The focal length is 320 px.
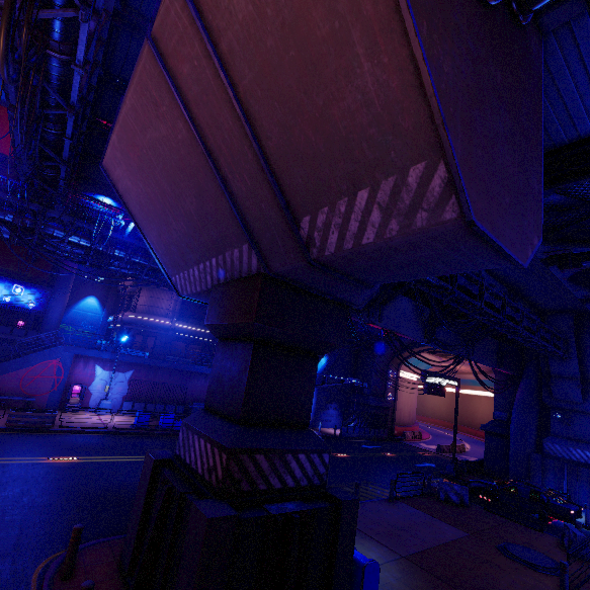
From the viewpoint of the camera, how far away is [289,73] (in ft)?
14.9

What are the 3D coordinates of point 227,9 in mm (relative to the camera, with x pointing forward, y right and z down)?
(4699, -966, -4020)

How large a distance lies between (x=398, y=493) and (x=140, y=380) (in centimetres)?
2119

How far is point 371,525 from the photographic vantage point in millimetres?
12746

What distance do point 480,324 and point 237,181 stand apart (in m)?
21.5

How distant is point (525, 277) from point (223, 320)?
1792 centimetres

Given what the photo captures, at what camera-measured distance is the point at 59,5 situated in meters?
9.19

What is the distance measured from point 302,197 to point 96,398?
27.1 metres

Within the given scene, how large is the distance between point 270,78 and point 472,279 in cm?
1580

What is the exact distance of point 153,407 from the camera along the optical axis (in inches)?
1068

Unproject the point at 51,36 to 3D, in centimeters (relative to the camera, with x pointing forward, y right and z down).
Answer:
(1013, -754, -794)

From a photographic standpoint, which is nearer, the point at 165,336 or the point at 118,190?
the point at 118,190

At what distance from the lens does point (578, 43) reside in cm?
680

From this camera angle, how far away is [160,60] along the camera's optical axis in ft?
20.0

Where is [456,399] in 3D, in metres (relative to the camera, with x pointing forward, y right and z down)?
(25.66, 12.80, 8.32)

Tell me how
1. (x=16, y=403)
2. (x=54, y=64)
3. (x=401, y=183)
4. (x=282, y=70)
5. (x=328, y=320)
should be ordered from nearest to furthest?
(x=401, y=183) < (x=282, y=70) < (x=328, y=320) < (x=54, y=64) < (x=16, y=403)

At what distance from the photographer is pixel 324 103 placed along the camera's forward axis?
174 inches

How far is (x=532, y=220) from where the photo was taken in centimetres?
518

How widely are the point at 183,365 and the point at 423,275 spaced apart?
90.3ft

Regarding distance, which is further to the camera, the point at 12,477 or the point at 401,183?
the point at 12,477

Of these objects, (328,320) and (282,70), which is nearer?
(282,70)

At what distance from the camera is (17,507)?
32.5ft

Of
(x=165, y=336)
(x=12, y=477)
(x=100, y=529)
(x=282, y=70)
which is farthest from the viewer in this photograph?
(x=165, y=336)
